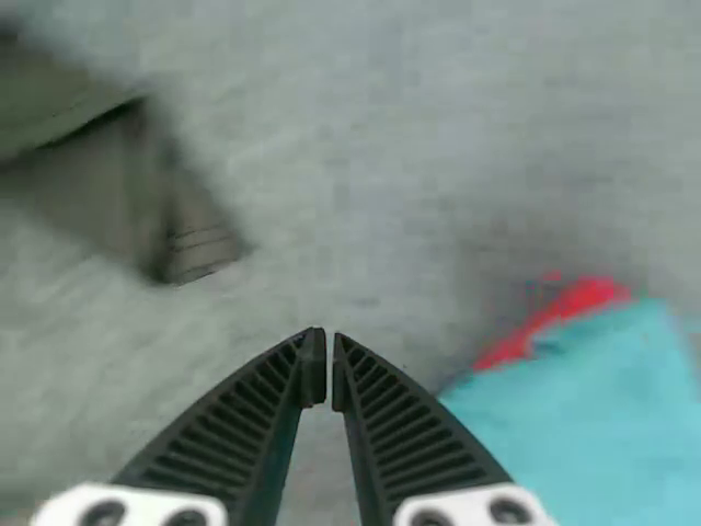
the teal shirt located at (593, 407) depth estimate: 277 mm
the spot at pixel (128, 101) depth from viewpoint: 252 mm
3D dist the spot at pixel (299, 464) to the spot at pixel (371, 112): 207 mm
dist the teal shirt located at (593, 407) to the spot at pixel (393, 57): 225 mm
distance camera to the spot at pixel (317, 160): 273 mm
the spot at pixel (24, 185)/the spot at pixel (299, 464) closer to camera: the spot at pixel (24, 185)
